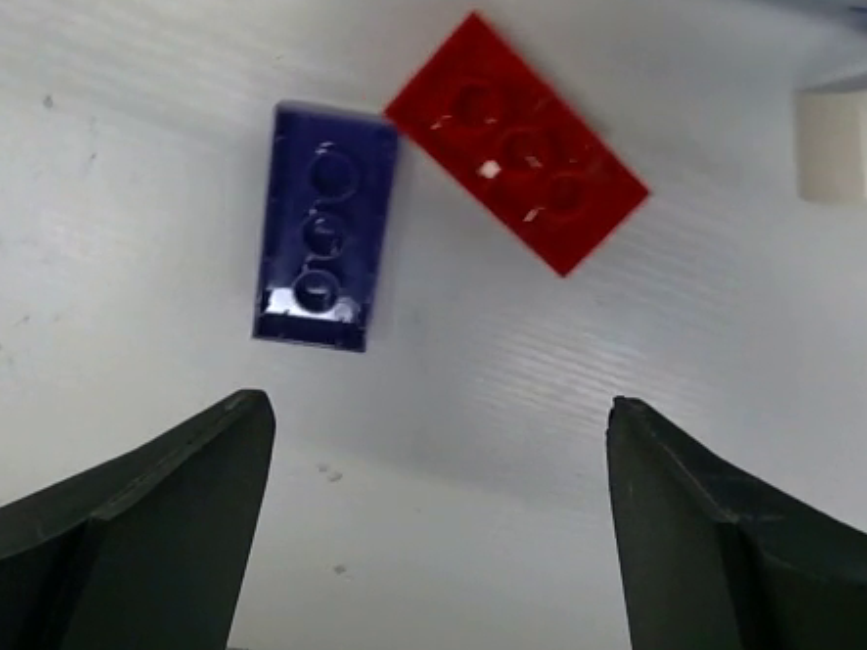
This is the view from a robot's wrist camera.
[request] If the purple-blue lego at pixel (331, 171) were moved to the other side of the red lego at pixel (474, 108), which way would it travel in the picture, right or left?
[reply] Right
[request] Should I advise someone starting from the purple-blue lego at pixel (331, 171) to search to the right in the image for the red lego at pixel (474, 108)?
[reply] Yes
